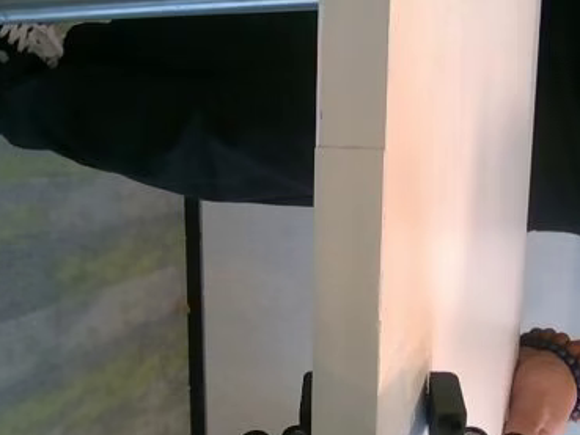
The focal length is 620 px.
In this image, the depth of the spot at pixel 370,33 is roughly 0.4 ft.
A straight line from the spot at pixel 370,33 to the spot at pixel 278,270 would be 4.3 ft long.
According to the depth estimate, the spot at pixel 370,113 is 0.4 ft from the camera.
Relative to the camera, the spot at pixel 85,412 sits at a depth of 4.0 ft.
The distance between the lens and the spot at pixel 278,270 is 4.6 ft.
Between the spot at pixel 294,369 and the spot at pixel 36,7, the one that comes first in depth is the spot at pixel 36,7.
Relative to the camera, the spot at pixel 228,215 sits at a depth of 4.7 ft.
